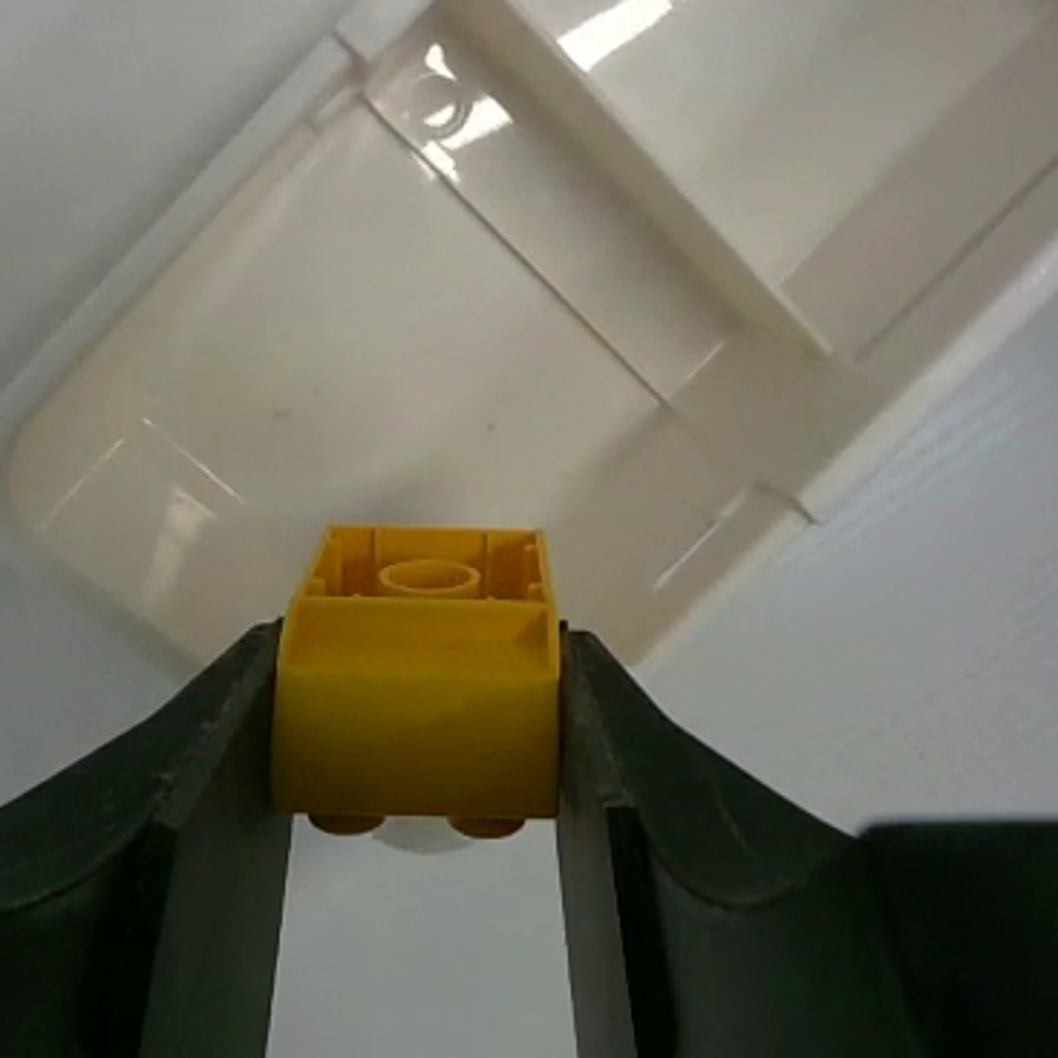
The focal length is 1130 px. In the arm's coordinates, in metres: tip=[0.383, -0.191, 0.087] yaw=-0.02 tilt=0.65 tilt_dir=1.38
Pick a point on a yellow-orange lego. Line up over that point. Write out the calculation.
Yellow-orange lego: pixel (416, 707)
Where the gripper would land: (424, 646)
Gap right in the image ≈ -0.003 m
Gap up in the image ≈ 0.003 m
Image right, in the arm's axes = (cos(yaw), sin(yaw)) = (cos(-0.02), sin(-0.02)) = (1.000, -0.020)
Image up, in the arm's axes = (-sin(yaw), cos(yaw)) = (0.020, 1.000)
Move = gap right × image right + gap up × image up = -0.003 × (1.000, -0.020) + 0.003 × (0.020, 1.000) = (-0.003, 0.003) m
Target = tip + move = (0.383, -0.191) + (-0.003, 0.003) = (0.380, -0.188) m
Length of the move = √((-0.003)² + 0.003²) = 0.004 m
Lined up already (within 0.02 m)? 0.004 < 0.02, so yes
